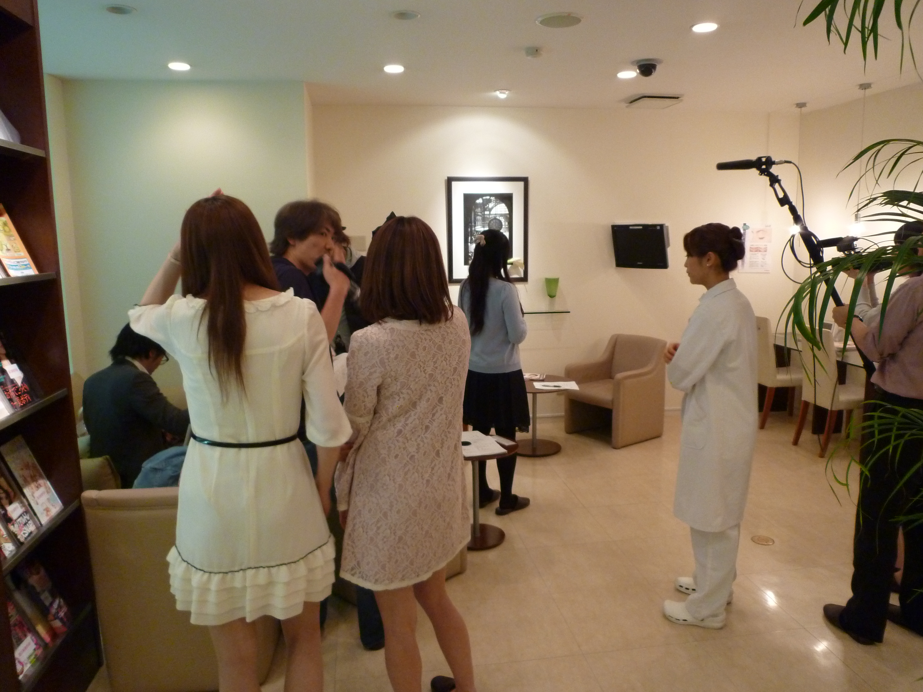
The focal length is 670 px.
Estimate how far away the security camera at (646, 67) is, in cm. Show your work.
Opposite edges: (632, 62), (660, 62)
True span ~ 16.4 cm
Span in the image = 660 - 632 = 28 px
Depth = focal length * true span / span in the image = 670 * 16.4 / 28 = 392.4 cm
